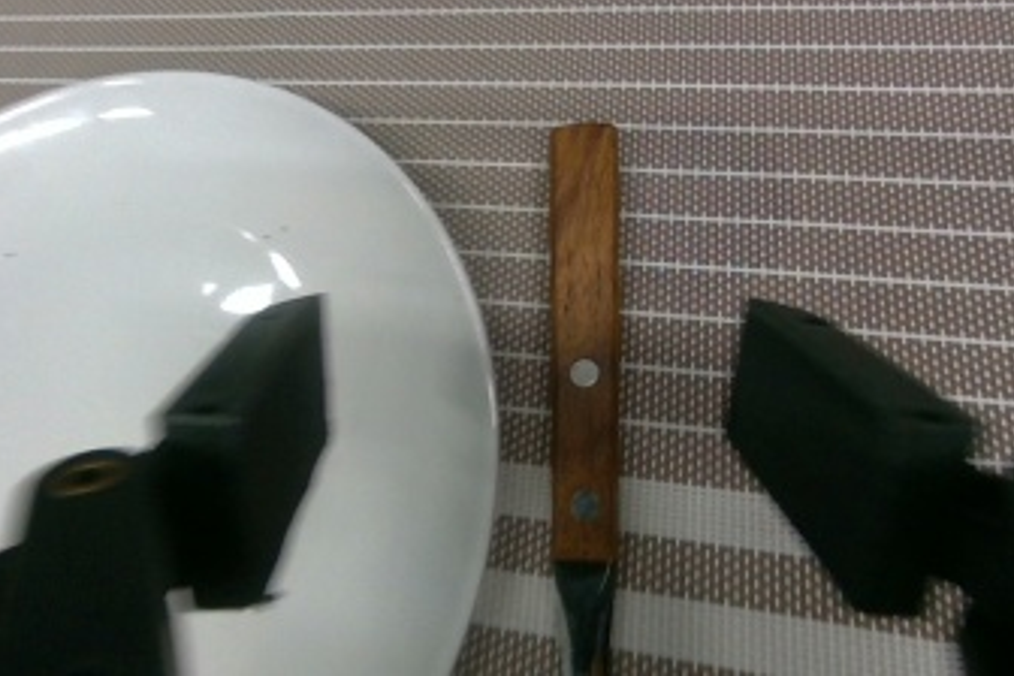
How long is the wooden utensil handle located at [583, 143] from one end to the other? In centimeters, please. 9.7 centimeters
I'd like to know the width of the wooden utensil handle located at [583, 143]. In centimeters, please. 1.4 centimeters
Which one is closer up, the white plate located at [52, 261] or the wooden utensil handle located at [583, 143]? the wooden utensil handle
